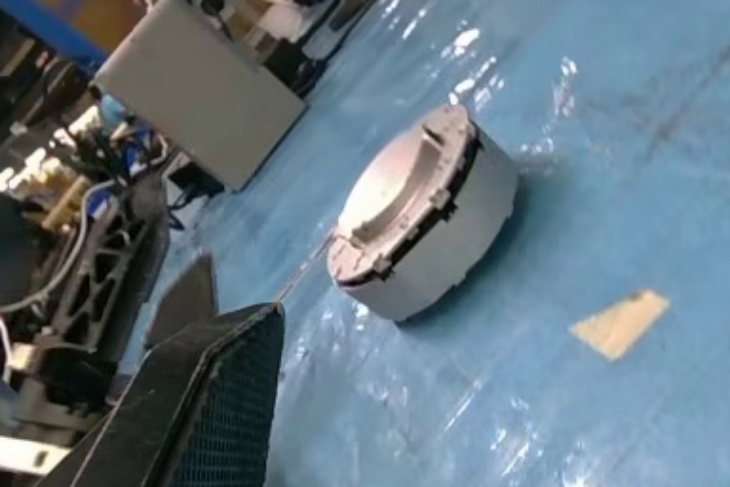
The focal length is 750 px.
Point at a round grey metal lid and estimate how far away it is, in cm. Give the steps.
Position in the image: (402, 187)
Endpoints: (329, 270), (468, 117)
Size in pixels = √((468 - 329)² + (270 - 117)²) = 207 px
Real size ≈ 8.9 cm
Distance from the camera = focal length × real size / size in pixels = 750 × 8.9 / 207 = 32.2 cm
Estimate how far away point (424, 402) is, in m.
0.283
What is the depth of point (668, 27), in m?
0.323
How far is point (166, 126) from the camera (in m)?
0.700
